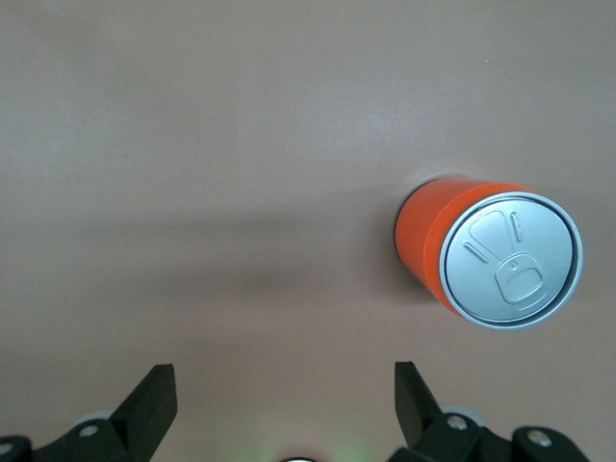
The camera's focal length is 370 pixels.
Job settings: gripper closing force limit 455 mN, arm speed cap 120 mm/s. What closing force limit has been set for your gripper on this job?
The gripper closing force limit is 455 mN.
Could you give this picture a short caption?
Orange can below a robot gripper
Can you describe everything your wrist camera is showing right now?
An orange can with a silver pull-tab lid stands on a plain, greyish-beige surface, seen from above. Two black gripper fingers reach in from the bottom edge of the view. The rest of the surface is mostly bare, with soft shadows across it.
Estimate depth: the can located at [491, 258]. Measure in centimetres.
42.8 centimetres
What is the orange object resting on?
A plain greyish-beige surface
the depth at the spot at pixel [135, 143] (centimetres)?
61.3 centimetres
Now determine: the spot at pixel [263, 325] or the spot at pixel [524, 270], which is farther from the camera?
the spot at pixel [263, 325]
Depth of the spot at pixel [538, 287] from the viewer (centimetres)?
43.4 centimetres
